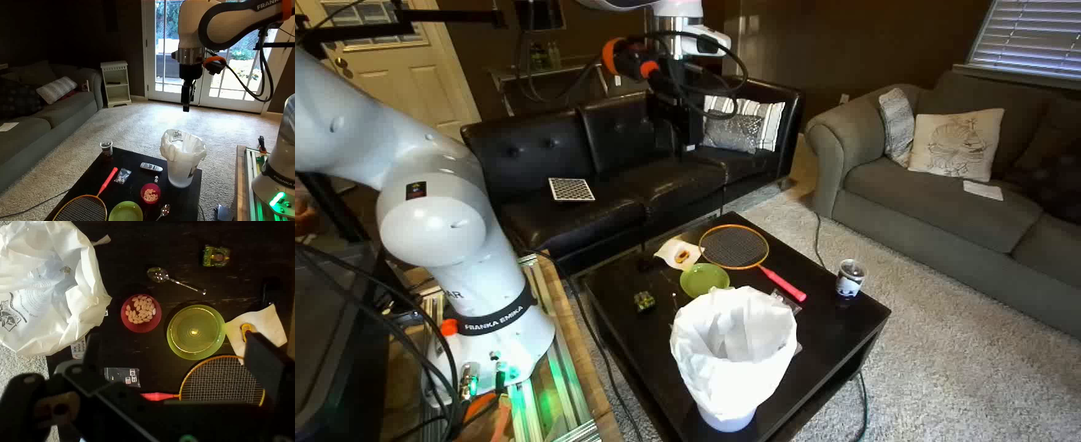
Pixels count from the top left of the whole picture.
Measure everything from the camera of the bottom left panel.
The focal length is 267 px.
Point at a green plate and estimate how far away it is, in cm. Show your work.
Position in the image: (195, 325)
Edges: (168, 343), (223, 320)
Span in pixels = sqrt((223 - 168)^2 + (343 - 320)^2) = 60 px
Physical span ≈ 18.7 cm
Depth = focal length * physical span / span in pixels = 267 * 18.7 / 60 = 83.2 cm
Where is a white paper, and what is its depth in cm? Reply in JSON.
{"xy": [268, 323], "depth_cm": 84.7}
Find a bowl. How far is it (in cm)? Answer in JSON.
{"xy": [141, 328], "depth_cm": 85.0}
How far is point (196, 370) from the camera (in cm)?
89.5
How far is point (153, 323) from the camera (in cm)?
84.6
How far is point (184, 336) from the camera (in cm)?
86.0
